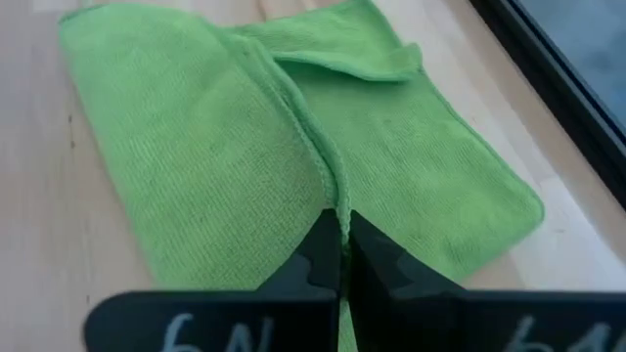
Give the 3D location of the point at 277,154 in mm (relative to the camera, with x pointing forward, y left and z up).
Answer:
(158, 17, 10)

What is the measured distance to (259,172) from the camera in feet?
0.516

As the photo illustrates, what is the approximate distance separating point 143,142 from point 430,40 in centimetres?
21.4

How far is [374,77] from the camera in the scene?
0.195m

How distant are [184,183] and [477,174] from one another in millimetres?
163

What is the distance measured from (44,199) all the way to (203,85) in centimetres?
9.5

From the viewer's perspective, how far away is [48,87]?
0.176 m

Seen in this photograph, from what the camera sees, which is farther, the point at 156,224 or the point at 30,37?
the point at 30,37

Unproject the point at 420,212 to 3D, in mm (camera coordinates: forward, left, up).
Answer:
(170, -58, -20)

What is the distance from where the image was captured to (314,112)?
18.7 cm

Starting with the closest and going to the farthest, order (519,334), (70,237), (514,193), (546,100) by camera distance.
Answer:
(519,334)
(70,237)
(514,193)
(546,100)

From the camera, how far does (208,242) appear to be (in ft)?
0.483

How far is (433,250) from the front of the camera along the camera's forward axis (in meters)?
0.162

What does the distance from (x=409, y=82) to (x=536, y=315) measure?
19.7 centimetres

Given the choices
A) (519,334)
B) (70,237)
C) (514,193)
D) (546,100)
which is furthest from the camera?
(546,100)

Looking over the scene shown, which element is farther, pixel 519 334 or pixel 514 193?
pixel 514 193

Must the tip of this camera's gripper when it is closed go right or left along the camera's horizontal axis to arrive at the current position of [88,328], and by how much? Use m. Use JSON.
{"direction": "left", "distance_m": 0.037}

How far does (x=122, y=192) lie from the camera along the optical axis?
15.3 cm

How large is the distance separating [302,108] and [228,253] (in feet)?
0.255

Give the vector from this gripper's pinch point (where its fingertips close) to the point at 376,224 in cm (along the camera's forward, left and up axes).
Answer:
(5.4, -2.2, -0.6)

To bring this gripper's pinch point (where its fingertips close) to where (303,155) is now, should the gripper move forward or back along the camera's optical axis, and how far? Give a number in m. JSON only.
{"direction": "forward", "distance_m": 0.046}

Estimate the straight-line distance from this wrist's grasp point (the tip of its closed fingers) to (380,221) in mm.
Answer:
61

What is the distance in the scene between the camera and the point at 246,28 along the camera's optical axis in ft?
0.685

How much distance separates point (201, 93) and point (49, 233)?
0.320ft

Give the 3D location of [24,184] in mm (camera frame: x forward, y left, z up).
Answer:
(151, 138, -4)

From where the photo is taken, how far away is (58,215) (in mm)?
148

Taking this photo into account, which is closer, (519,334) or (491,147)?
(519,334)
